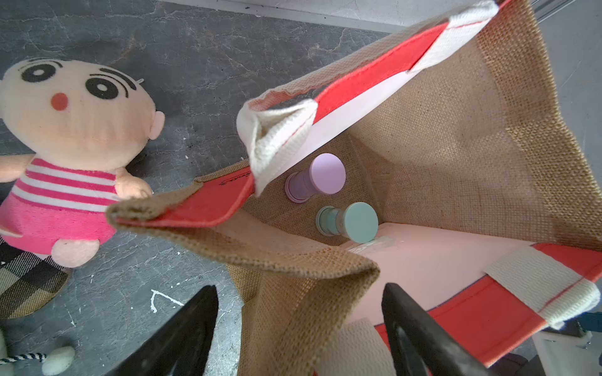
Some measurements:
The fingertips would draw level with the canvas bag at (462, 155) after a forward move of 13 cm.
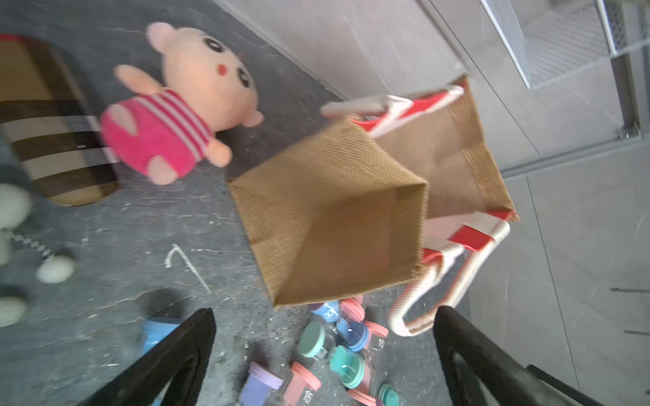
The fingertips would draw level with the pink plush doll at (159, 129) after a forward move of 17 cm.
